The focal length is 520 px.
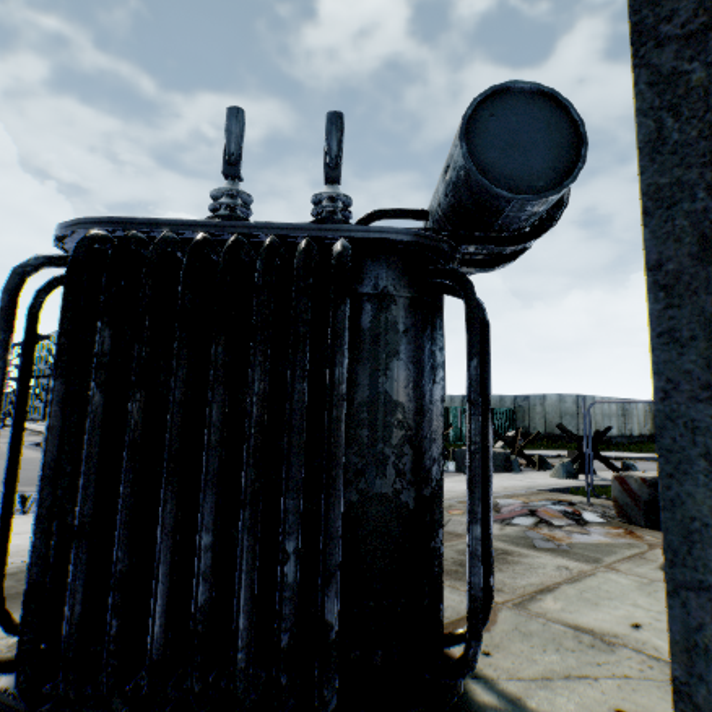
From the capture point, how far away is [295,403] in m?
2.69

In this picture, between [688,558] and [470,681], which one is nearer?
[688,558]

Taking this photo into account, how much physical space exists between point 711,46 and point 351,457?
8.50 feet

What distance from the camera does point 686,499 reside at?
122cm

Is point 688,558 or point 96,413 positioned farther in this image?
point 96,413

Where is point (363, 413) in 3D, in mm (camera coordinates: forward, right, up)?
(3255, 50, -344)

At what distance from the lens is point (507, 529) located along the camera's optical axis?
854cm

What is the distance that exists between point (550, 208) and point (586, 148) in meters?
0.61

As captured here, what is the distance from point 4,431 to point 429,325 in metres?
43.1

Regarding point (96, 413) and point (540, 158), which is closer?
point (96, 413)

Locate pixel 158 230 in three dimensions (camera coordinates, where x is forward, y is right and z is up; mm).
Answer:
(3233, -1229, 800)

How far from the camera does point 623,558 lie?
22.7 ft

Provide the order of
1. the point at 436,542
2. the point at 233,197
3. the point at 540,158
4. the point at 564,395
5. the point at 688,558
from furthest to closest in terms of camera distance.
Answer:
the point at 564,395
the point at 233,197
the point at 436,542
the point at 540,158
the point at 688,558

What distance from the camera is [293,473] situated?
266 centimetres

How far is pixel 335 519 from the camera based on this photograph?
2.65 meters

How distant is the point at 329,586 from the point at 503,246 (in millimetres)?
2432

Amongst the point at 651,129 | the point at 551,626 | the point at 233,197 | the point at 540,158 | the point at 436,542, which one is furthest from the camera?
the point at 551,626

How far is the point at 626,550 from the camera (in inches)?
289

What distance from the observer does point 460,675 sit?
10.1ft

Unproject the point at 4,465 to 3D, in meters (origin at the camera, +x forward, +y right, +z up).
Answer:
(17.29, -11.31, -3.45)

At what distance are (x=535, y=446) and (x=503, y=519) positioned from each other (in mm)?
25541

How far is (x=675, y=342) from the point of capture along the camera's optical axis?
4.12 ft

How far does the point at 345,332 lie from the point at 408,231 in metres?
0.92
